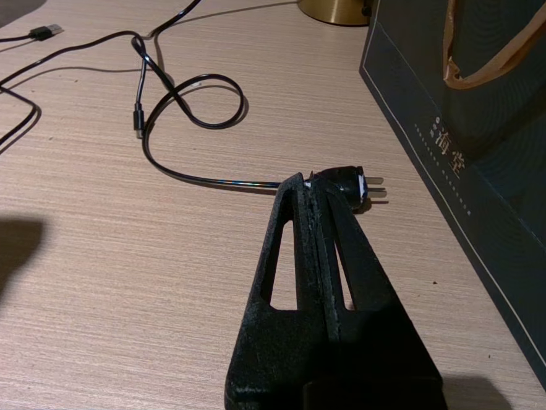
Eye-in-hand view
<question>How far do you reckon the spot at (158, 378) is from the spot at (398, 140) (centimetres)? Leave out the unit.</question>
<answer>26.4</answer>
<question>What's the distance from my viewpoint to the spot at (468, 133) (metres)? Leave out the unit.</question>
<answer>0.253</answer>
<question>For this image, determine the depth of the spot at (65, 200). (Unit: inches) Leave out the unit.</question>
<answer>11.8</answer>
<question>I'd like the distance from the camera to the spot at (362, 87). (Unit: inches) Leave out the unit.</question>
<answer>15.5</answer>
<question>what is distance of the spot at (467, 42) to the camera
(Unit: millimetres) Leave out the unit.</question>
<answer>236</answer>
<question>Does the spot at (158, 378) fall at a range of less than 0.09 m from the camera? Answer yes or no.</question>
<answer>no</answer>
